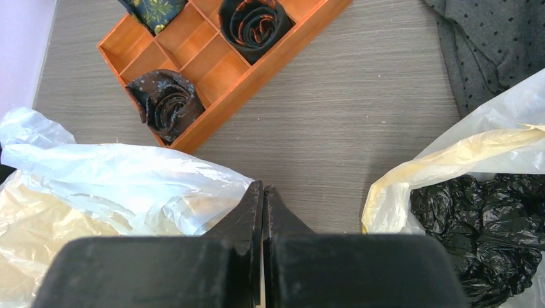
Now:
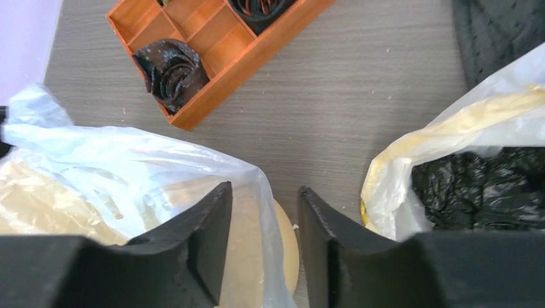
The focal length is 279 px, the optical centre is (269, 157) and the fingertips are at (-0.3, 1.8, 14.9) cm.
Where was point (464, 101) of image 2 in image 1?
[458, 127]
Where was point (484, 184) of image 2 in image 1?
[482, 208]
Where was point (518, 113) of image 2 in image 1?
[515, 148]
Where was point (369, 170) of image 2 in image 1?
[369, 195]
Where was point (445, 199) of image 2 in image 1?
[445, 222]
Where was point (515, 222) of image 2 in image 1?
[515, 246]
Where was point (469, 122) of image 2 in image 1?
[467, 154]
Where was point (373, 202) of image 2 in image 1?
[374, 226]
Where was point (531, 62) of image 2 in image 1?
[520, 95]
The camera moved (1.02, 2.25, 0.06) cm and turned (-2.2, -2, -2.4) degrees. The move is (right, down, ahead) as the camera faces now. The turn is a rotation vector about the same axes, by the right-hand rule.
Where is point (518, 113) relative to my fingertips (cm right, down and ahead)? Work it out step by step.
Same point in image 1: (515, 148)
Lens distortion: small
Corrected for the turn = (515, 148) rotated by (2.2, 2, 2.4) degrees = (534, 148)
Disparity in y = 148 - 113 = 35 px
Pixels from centre = 148 - 157 = -9 px
Depth = (focal length · move down - pixels from centre · move ahead) / disparity = (279 · 2.25 - (-9) · 0.06) / 35 = (627.75 - (-0.54)) / 35 = 628.29 / 35 = 18.0 cm
Right of the camera ≈ 16.4 cm
Down from the camera ≈ -2.9 cm
Offset = (right, down, depth) - fingertips = (16.4, -2.9, 18.0) - (-0.3, 1.8, 14.9) = (16.7, -4.7, 3.1) cm
Is that point where the fingertips would close? no
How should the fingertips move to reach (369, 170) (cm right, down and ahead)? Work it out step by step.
Same point in image 1: (369, 195)
Lens distortion: small
Corrected for the turn = (369, 195) rotated by (2.2, 2, 2.4) degrees = (378, 189)
Disparity in y = 189 - 170 = 19 px
Pixels from centre = 189 - 157 = 32 px
Depth = (focal length · move down - pixels from centre · move ahead) / disparity = (279 · 2.25 - 32 · 0.06) / 19 = (627.75 - 1.92) / 19 = 625.83 / 19 = 32.9 cm
Right of the camera = (x - centre x) · depth / focal length = (369 - 269) · 32.9 / 279 = 11.8 cm
Down from the camera = (y - centre y) · depth / focal length = (170 - 157) · 32.9 / 279 = 1.5 cm
Offset = (right, down, depth) - fingertips = (11.8, 1.5, 32.9) - (-0.3, 1.8, 14.9) = (12.1, -0.3, 18.0) cm
Is that point where the fingertips would close? no
